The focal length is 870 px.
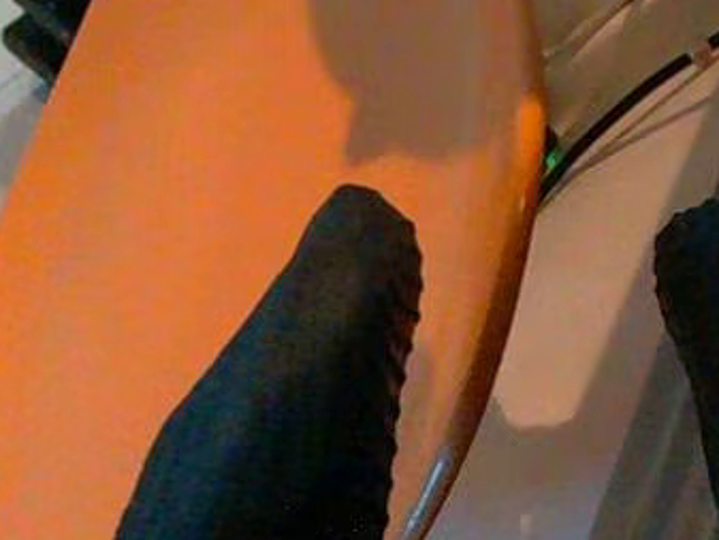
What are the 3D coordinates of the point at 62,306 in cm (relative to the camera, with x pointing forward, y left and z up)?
(27.2, 8.8, -1.0)

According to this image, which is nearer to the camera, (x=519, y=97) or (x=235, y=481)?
(x=235, y=481)

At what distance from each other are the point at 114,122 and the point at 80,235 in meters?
0.036

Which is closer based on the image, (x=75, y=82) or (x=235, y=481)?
(x=235, y=481)

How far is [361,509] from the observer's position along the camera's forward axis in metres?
0.070

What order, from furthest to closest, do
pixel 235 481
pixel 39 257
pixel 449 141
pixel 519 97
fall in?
pixel 39 257 → pixel 449 141 → pixel 519 97 → pixel 235 481

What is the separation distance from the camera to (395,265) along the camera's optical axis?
0.290ft

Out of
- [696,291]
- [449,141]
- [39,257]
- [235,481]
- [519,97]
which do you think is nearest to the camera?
[235,481]

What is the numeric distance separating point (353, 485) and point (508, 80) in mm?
87

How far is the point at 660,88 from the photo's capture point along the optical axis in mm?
352

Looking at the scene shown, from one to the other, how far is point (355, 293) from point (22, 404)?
21.3cm

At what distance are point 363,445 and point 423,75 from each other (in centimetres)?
11.7

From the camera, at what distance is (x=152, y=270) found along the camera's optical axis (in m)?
0.249

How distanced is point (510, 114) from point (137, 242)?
0.502 feet

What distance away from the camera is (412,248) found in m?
0.094

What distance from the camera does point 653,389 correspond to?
22.1cm

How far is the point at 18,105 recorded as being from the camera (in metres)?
0.849

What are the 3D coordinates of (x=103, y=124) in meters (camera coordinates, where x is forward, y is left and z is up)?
(0.277, 0.080, 0.046)

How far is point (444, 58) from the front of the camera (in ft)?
0.545

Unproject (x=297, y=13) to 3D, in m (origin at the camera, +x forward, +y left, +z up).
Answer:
(0.217, 0.016, 0.066)

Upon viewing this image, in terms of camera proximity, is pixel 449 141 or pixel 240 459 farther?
pixel 449 141

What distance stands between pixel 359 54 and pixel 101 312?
11.6 centimetres

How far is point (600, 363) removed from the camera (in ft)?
0.856
